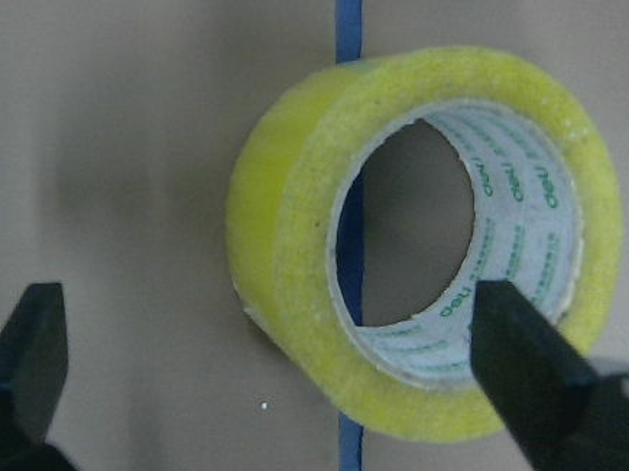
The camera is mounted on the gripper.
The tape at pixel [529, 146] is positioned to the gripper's right.
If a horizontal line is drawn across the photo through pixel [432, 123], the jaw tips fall below it.
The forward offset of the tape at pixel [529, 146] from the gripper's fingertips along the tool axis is 2.0 inches.
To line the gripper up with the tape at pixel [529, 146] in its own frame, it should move 3.2 inches right and 1.0 inches up.
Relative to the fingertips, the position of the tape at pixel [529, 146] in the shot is higher.
